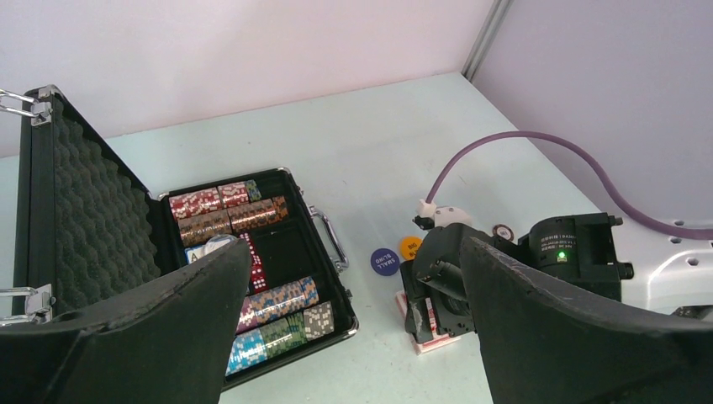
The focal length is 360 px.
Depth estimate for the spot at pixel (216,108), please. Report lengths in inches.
27.5 inches
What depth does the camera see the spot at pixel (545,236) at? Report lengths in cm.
30.7 centimeters
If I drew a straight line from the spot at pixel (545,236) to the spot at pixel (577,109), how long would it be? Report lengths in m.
0.600 meters
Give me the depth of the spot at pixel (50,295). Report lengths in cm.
24.3 centimeters
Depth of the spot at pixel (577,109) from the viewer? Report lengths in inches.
30.2 inches
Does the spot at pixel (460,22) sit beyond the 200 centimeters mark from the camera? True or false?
False
